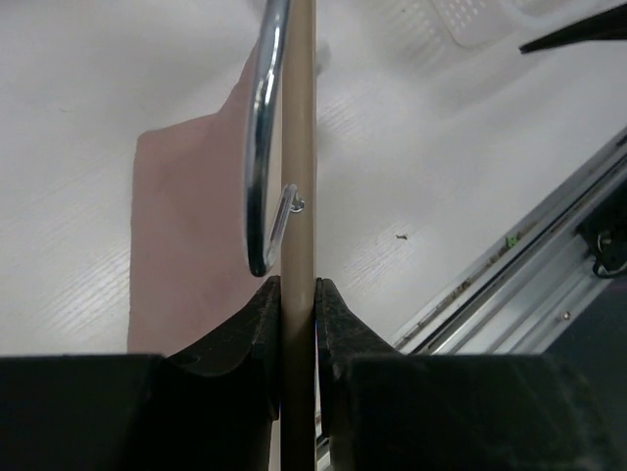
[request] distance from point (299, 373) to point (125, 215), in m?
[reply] ~0.275 meters
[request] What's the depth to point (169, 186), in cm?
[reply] ~33.3 centimeters
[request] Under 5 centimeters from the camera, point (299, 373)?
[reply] no
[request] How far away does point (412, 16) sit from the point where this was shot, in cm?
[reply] ~40.3 centimeters
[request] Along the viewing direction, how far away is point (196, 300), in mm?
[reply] ~324 millimeters
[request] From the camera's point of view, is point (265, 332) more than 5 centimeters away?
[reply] yes
